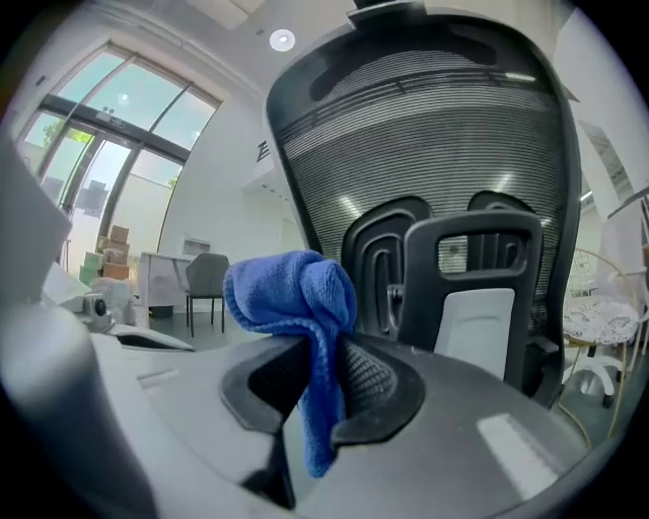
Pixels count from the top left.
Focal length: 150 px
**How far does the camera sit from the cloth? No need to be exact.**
Approx. 86mm

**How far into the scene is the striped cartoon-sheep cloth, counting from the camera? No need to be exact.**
Not visible

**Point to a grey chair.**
column 207, row 284

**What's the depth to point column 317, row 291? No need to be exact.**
Approx. 82mm

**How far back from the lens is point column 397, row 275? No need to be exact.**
Approx. 194mm

